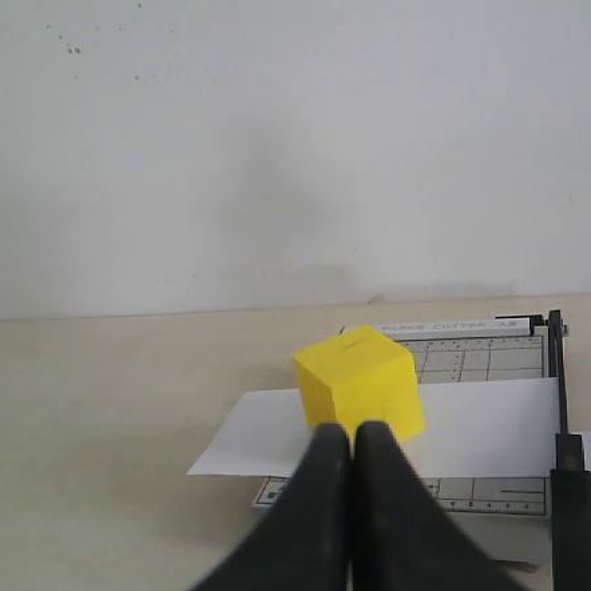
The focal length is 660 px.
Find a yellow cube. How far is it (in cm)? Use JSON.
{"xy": [357, 383], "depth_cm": 40.8}
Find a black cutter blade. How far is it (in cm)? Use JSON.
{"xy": [567, 508], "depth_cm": 32.1}
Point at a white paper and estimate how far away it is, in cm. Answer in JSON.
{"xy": [491, 428], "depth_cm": 44.1}
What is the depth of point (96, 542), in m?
0.455
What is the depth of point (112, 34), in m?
0.684
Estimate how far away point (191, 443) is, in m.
0.548
